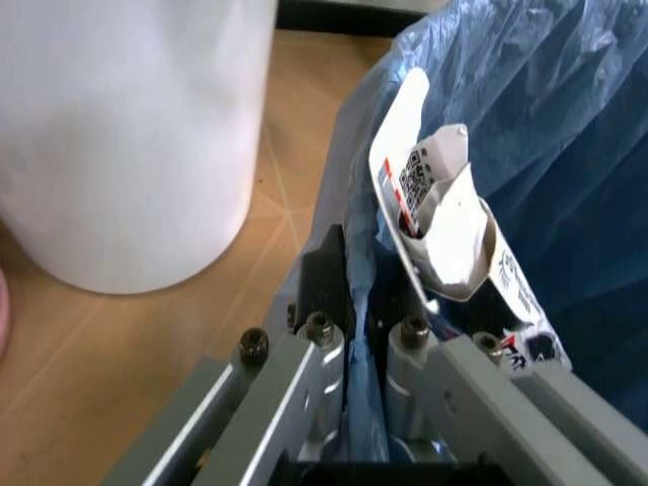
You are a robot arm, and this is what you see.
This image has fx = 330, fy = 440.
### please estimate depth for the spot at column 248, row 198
47.6 centimetres

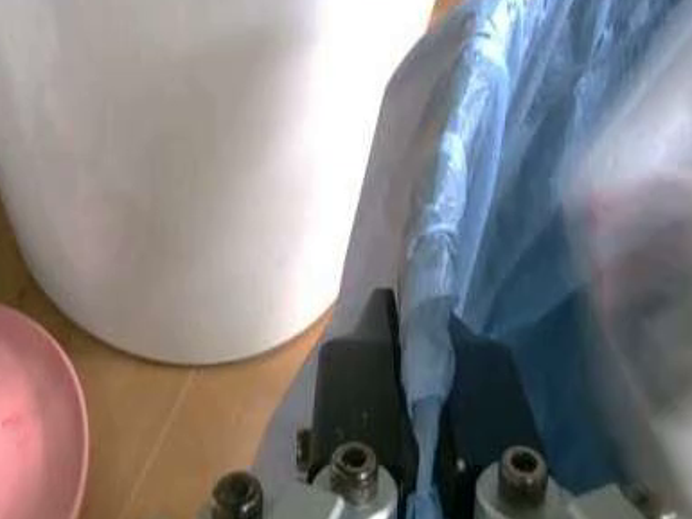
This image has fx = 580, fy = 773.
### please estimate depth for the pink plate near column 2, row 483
40.3 centimetres

